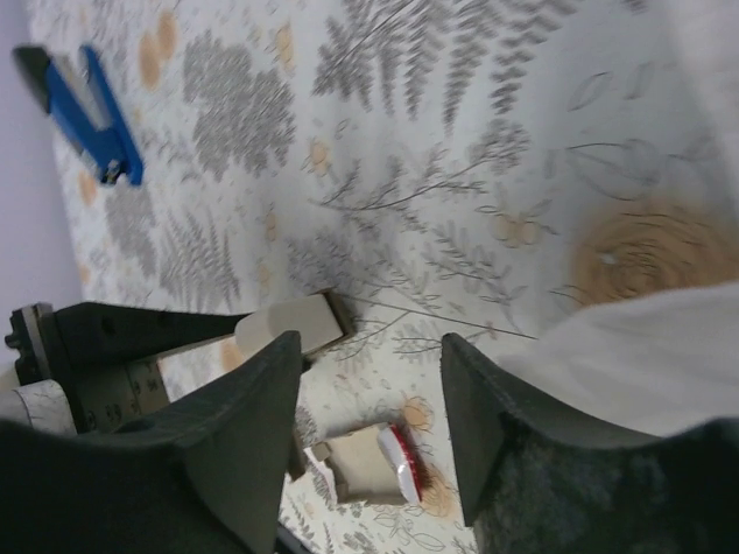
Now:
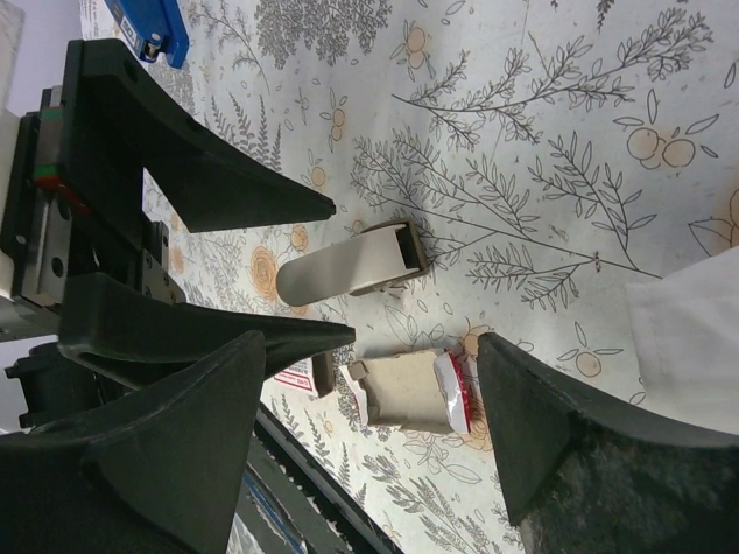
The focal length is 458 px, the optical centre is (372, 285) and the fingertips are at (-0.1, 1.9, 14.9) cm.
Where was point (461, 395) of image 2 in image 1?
[408, 466]
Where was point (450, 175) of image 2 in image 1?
[365, 264]
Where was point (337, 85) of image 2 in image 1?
[265, 194]
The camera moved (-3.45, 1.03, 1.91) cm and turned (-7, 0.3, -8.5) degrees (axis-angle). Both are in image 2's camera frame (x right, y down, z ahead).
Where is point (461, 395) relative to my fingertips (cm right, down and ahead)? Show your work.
In image 1: (408, 466)
Lens distortion: small
With the camera's turn undone = (408, 466) rotated by (7, -0.3, 8.5) degrees = (382, 407)
Disparity in x = 382 − 461 = -79 px
Pixels from centre = 382 − 372 = 10 px
Depth = (focal length × move right − pixels from centre × move ahead) / disparity = (458 × (-3.45) − 10 × 1.91) / (-79) = (-1580.1 − 19.1) / (-79) = -1599.2 / (-79) = 20.2 cm
Right of the camera = (x − centre x) × depth / focal length = (461 − 372) × 20.2 / 458 = 3.9 cm
Down from the camera = (y − centre y) × depth / focal length = (395 − 285) × 20.2 / 458 = 4.9 cm
Offset = (right, down, depth) − fingertips = (3.9, 4.9, 20.2) − (-0.1, 1.9, 14.9) = (4.0, 3.0, 5.3) cm
Between the fingers? no
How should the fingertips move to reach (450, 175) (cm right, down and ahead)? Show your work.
In image 1: (365, 264)
Lens distortion: small
With the camera's turn undone = (365, 264) rotated by (7, -0.3, 8.5) degrees = (370, 207)
Disparity in x = 370 − 450 = -80 px
Pixels from centre = 370 − 372 = -2 px
Depth = (focal length × move right − pixels from centre × move ahead) / disparity = (458 × (-3.45) − (-2) × 1.91) / (-80) = (-1580.1 − (-3.82)) / (-80) = -1576.28 / (-80) = 19.7 cm
Right of the camera = (x − centre x) × depth / focal length = (450 − 372) × 19.7 / 458 = 3.4 cm
Down from the camera = (y − centre y) × depth / focal length = (175 − 285) × 19.7 / 458 = -4.7 cm
Offset = (right, down, depth) − fingertips = (3.4, -4.7, 19.7) − (-0.1, 1.9, 14.9) = (3.5, -6.6, 4.8) cm
Between the fingers? no
